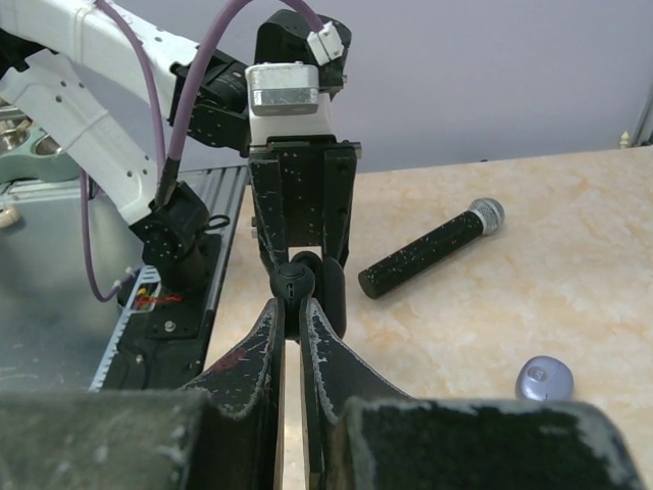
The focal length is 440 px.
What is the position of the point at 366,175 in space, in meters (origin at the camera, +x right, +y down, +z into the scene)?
(0.071, -0.124, 0.789)

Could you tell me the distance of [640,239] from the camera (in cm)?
60.2

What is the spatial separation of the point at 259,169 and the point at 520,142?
0.684 m

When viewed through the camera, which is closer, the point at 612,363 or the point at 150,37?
the point at 150,37

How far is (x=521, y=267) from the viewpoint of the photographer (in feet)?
1.923

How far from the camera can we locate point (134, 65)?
379 mm

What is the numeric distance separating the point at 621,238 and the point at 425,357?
0.335 metres

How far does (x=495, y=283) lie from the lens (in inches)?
22.47

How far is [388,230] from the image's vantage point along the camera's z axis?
671mm

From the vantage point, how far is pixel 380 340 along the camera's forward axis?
52.4cm

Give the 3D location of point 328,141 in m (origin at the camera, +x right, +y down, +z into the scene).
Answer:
(0.001, -0.072, 0.310)

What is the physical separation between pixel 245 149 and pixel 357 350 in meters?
0.264

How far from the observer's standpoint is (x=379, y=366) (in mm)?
497

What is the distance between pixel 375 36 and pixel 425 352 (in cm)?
50.0

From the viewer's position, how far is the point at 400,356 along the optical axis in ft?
1.652

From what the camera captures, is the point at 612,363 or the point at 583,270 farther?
the point at 583,270

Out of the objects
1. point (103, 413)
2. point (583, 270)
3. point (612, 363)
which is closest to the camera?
point (103, 413)
